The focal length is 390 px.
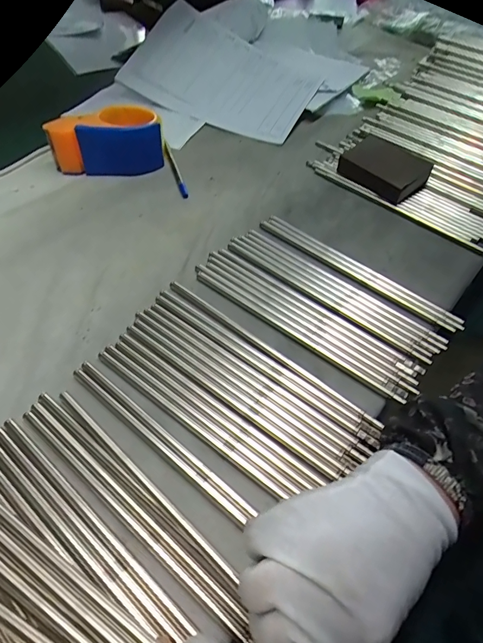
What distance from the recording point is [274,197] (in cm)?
49.5

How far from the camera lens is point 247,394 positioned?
0.318 metres

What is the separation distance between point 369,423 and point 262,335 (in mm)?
118

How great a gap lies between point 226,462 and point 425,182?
45.3 centimetres

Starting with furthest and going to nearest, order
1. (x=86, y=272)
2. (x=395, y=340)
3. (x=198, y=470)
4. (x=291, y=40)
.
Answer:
1. (x=291, y=40)
2. (x=86, y=272)
3. (x=395, y=340)
4. (x=198, y=470)

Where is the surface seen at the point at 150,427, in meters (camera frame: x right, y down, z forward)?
(-0.071, 0.082, 0.299)

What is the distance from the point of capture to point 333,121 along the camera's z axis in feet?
2.029

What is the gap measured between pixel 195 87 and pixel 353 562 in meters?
0.674

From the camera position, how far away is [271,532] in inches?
7.75

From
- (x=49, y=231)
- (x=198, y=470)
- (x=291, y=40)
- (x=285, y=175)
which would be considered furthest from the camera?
(x=291, y=40)

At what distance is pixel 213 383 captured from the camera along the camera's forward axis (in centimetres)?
32.3

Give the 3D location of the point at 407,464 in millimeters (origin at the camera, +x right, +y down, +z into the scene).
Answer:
(99, 85, 231)

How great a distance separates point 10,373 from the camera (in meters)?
0.329

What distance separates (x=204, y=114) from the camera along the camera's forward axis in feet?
2.002

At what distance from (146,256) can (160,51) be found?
43.1cm

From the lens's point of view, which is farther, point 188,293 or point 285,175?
point 285,175

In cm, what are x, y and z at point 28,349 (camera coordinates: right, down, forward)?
(-18.9, 2.5, 34.4)

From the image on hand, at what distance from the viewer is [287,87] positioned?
660mm

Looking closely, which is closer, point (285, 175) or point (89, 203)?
point (89, 203)

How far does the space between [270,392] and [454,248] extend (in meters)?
0.301

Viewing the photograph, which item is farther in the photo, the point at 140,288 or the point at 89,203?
the point at 89,203

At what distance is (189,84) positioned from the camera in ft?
2.065

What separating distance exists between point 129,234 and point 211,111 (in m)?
0.297
